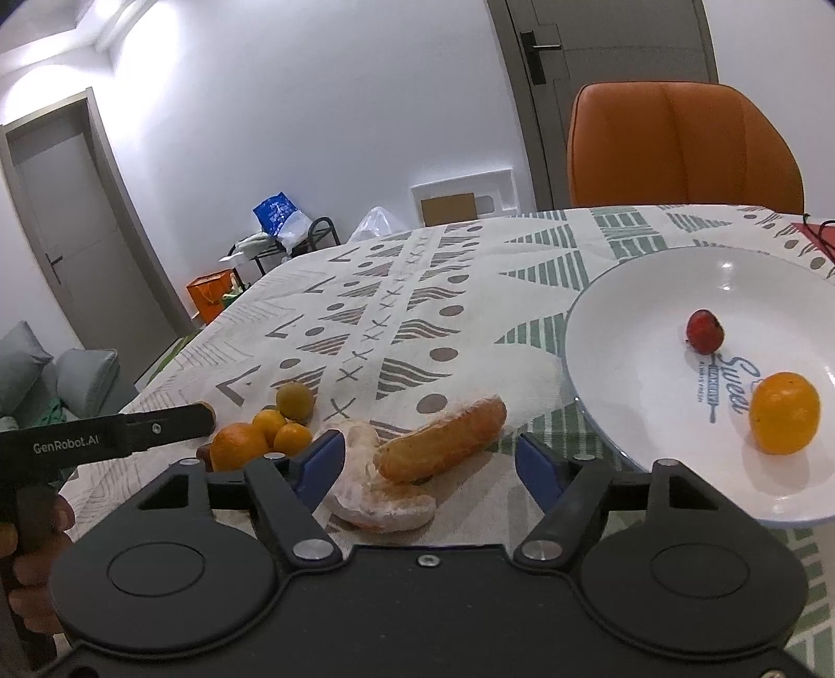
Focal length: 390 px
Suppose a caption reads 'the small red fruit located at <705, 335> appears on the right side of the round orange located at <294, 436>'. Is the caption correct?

yes

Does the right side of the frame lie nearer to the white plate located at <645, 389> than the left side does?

yes

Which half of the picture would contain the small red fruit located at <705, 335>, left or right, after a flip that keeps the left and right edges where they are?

right

